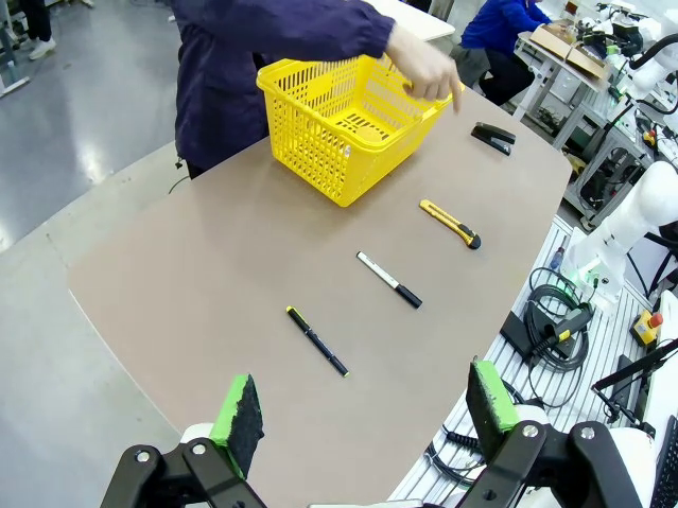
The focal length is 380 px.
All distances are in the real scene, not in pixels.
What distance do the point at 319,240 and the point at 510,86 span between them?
232.4 centimetres

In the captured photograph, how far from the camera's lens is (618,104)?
1837mm

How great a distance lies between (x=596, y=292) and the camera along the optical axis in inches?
35.54

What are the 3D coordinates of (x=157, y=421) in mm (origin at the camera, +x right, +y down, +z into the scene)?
(-656, 604, 1191)

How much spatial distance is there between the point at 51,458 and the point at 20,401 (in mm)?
271

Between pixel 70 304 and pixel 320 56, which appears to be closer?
pixel 320 56

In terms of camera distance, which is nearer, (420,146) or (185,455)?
(185,455)

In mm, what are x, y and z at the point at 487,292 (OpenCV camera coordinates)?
(273, 70, 669)

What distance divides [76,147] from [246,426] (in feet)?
7.686

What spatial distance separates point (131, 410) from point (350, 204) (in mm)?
1139

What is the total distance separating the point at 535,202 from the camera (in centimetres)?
85.7

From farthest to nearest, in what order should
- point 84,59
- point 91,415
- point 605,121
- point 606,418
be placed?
1. point 84,59
2. point 605,121
3. point 91,415
4. point 606,418

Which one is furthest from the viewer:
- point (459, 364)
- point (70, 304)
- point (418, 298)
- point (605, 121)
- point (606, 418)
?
point (605, 121)

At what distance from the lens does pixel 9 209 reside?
1488 millimetres

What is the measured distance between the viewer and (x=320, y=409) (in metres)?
0.499

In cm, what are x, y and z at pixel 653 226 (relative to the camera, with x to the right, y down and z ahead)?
(77.5, -7.1, 71.9)

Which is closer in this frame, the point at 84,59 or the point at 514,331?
the point at 514,331

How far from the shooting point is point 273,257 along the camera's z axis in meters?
0.618

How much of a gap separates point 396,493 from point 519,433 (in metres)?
0.605

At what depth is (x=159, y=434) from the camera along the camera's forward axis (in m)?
1.169

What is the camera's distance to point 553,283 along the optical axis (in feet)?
3.027

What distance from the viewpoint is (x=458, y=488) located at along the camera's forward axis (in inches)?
22.69

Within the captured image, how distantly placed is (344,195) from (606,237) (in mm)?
732
